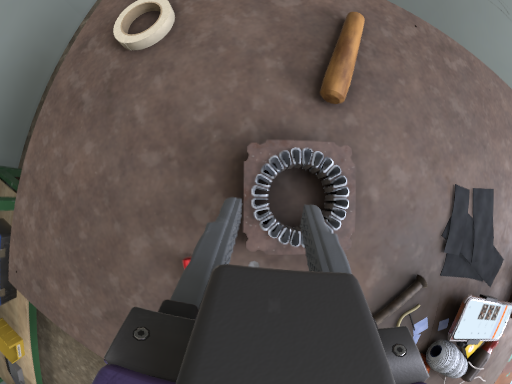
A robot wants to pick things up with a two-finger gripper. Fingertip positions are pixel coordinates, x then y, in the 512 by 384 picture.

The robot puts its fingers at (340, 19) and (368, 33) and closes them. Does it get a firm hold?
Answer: No

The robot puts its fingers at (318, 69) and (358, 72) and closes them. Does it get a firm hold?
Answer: Yes

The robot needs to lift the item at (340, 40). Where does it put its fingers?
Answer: [[325, 48], [361, 63]]

